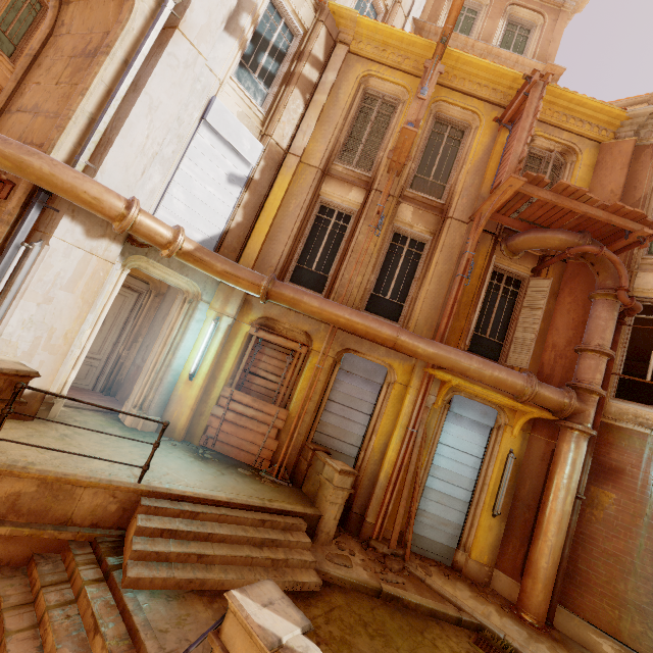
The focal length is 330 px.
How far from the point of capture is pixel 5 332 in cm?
533

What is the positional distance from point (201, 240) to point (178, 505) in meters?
5.53

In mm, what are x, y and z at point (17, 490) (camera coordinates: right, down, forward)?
(-4058, 2153, 4293)

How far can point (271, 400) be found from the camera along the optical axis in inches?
324

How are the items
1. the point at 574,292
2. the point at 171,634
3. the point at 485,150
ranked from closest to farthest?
the point at 171,634 → the point at 574,292 → the point at 485,150

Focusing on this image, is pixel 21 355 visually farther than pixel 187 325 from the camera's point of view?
No

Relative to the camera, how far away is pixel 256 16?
7.88m

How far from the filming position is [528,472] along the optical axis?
25.8ft

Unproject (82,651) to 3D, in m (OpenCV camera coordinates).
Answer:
(-2.57, 3.42, 3.43)

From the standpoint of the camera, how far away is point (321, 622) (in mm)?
4664

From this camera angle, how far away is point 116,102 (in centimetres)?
607

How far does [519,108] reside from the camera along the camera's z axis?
29.2ft

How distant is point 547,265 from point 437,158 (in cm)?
438

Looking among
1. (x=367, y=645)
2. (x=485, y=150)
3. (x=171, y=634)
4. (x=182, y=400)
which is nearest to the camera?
(x=171, y=634)

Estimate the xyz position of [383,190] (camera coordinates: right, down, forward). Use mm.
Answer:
(1522, -3660, 8773)

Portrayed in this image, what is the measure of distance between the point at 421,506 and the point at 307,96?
37.3 feet

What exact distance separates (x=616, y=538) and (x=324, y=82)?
13106mm

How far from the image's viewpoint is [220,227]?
8.01 meters

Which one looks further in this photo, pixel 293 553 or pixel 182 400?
pixel 182 400

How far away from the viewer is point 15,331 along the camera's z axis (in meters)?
5.42

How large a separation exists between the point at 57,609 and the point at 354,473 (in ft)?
15.8

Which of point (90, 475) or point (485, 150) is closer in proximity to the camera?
point (90, 475)

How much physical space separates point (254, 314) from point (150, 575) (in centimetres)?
548
